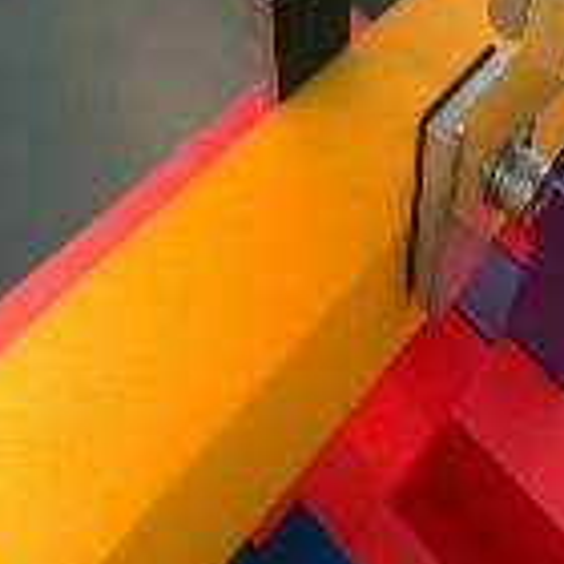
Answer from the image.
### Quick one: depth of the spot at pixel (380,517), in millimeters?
roughly 190 millimeters

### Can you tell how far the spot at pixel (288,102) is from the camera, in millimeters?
roughly 139 millimeters

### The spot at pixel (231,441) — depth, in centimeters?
roughly 10.5 centimeters

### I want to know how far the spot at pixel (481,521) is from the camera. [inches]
roughly 8.7 inches

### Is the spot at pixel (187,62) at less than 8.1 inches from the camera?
no

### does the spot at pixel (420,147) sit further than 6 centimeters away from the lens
yes

